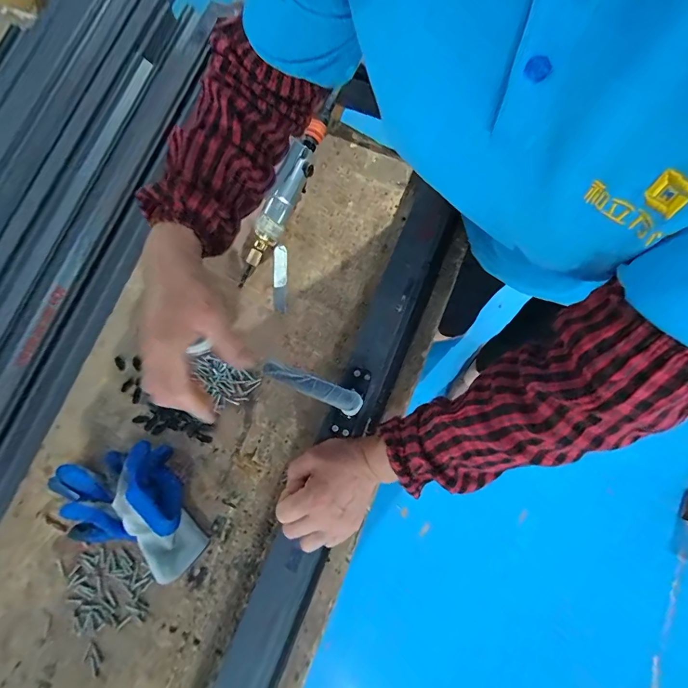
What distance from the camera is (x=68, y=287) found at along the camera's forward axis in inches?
19.34

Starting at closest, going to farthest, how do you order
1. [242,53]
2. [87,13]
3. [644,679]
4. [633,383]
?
[633,383], [242,53], [87,13], [644,679]

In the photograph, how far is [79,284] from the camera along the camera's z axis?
0.51 meters

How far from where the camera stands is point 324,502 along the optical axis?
1.260 feet

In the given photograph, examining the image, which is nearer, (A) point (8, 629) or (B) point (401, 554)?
(A) point (8, 629)

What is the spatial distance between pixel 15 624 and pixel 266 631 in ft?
1.15

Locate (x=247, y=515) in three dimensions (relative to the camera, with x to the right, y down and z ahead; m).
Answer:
(-0.131, 0.233, 0.501)

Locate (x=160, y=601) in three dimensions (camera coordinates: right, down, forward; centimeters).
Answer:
(-23.9, 33.5, 48.3)

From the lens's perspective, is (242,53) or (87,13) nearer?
(242,53)

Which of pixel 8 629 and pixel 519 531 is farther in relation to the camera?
pixel 519 531

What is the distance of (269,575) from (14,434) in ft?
1.31

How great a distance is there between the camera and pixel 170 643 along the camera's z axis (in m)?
0.48

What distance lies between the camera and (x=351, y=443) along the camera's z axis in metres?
0.42

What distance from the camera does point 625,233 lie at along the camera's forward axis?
211 millimetres

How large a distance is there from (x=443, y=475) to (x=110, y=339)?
49.4cm

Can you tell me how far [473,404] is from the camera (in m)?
0.31

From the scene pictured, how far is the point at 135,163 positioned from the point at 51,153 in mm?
135

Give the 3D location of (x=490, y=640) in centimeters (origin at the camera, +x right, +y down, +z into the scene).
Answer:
(53.2, 107.9, 134.7)

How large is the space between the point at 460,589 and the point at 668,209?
5.439 ft

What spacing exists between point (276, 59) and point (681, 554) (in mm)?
1763

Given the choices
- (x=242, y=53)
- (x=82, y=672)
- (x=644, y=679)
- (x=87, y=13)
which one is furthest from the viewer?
(x=644, y=679)

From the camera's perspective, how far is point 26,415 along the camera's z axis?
509 mm

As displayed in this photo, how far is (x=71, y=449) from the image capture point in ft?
1.71
